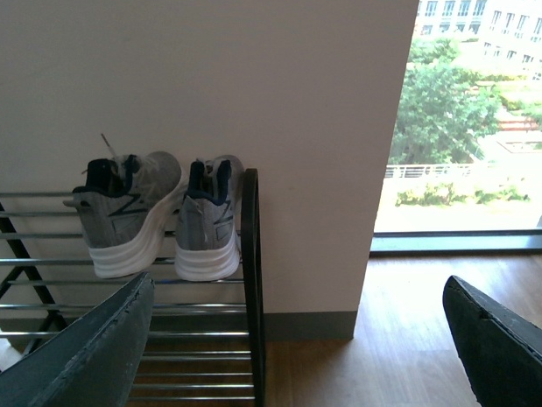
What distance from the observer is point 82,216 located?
402 millimetres

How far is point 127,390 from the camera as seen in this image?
0.084m

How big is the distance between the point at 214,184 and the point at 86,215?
0.155 meters

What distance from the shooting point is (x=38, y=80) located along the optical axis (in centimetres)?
52.8

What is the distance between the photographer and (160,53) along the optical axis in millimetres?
510

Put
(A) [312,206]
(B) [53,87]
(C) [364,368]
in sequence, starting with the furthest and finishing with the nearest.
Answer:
(C) [364,368], (A) [312,206], (B) [53,87]

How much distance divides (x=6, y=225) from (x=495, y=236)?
146.5cm

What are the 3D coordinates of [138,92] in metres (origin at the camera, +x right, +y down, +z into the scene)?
(-0.206, -0.173, 0.541)

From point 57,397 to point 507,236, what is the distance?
59.59 inches

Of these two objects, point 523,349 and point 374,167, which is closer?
point 523,349

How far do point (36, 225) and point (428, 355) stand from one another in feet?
3.120

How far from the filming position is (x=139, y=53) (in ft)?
1.673

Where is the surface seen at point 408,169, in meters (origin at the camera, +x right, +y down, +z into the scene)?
(0.455, -0.113, 1.152)

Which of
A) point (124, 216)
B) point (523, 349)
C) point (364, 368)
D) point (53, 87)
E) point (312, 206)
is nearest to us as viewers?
point (523, 349)

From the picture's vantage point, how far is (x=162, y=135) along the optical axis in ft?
1.902

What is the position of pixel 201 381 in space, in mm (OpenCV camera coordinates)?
(-164, 423, 820)

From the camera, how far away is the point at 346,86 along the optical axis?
1.769 ft

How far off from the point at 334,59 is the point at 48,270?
0.706m

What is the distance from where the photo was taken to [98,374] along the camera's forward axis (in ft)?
0.234

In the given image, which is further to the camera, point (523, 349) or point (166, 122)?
point (166, 122)

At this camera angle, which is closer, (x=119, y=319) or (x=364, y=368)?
(x=119, y=319)

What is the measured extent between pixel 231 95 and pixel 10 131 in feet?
1.222

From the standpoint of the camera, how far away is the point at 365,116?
0.568 metres
